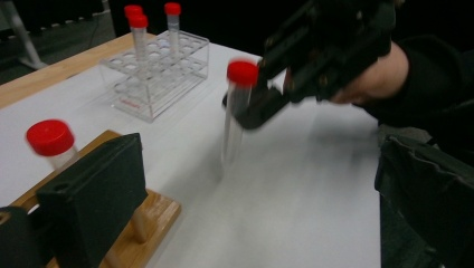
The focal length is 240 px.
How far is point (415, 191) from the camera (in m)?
0.071
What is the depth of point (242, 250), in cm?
22.7
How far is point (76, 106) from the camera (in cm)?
35.5
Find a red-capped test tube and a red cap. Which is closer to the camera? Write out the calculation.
Red-capped test tube: at (243, 69), depth ≈ 16.1 cm
Red cap: at (49, 137), depth ≈ 13.2 cm
Comparison: 13.2 < 16.1
Answer: red cap
